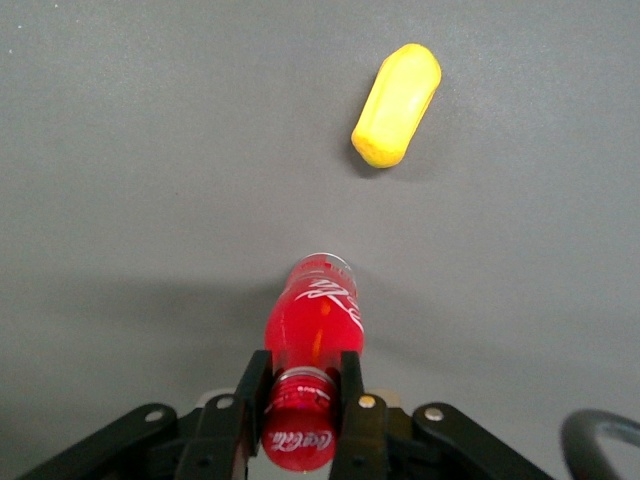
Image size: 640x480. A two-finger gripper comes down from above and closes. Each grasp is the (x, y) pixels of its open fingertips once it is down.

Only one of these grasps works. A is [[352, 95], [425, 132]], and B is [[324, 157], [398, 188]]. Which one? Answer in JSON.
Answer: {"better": "A", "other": "slips"}

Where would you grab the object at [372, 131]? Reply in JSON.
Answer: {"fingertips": [[352, 93], [427, 128]]}

